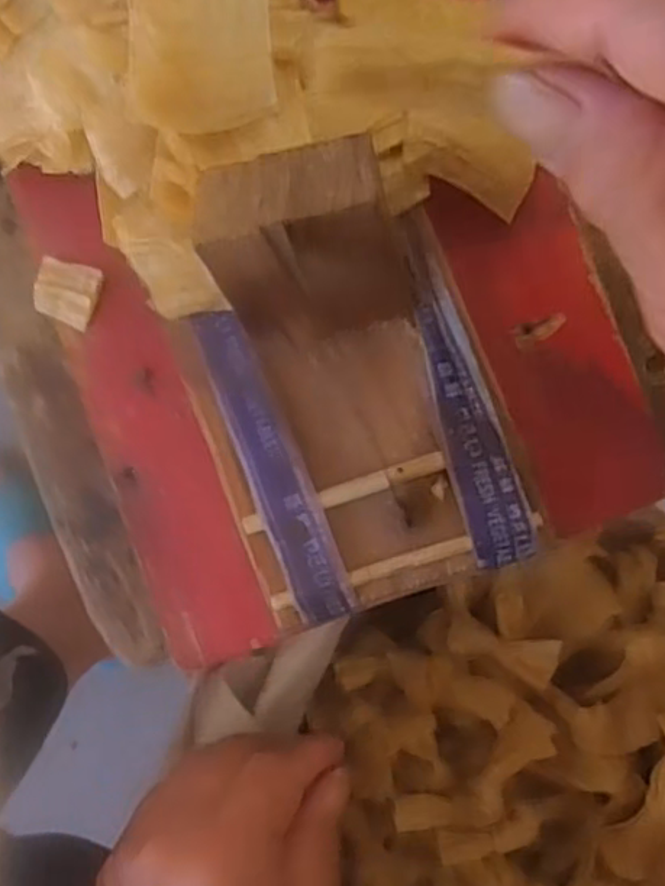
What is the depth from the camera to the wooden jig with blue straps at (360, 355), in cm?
22.0
